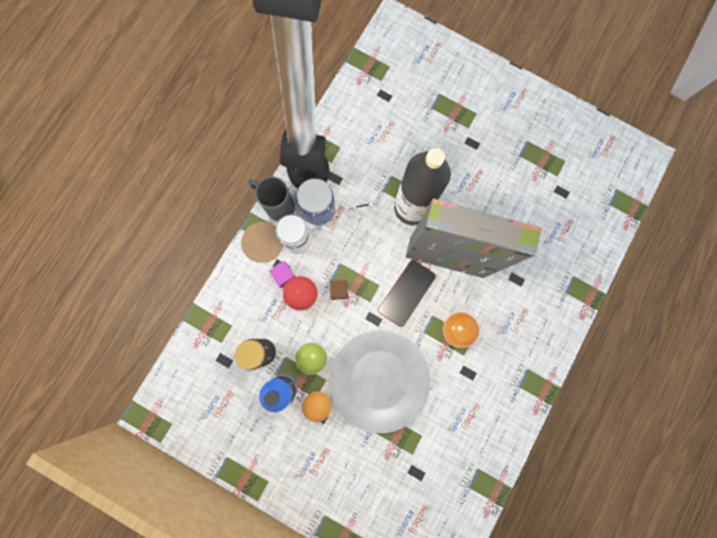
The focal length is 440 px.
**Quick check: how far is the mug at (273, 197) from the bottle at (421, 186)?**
41 centimeters

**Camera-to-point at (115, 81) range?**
197 centimeters

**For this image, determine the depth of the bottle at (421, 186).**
82 centimeters

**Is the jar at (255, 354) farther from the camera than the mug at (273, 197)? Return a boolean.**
false

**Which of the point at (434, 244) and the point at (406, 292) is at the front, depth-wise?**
the point at (434, 244)

